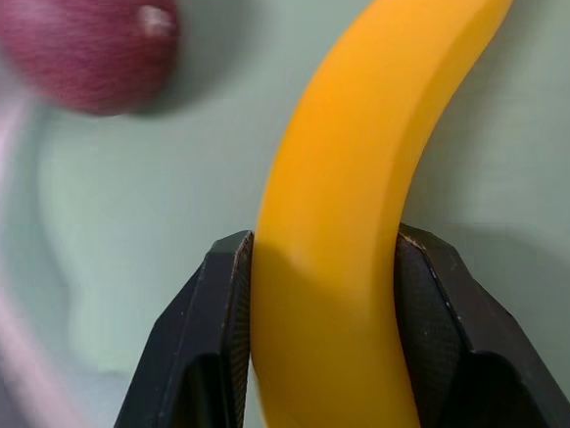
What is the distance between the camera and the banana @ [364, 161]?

8.1 cm

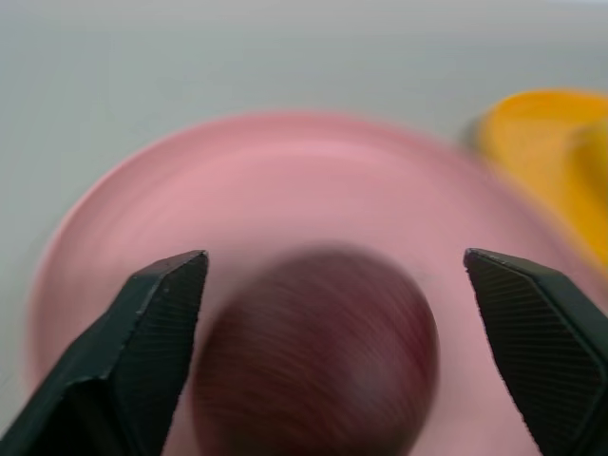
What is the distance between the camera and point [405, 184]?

19.0 cm

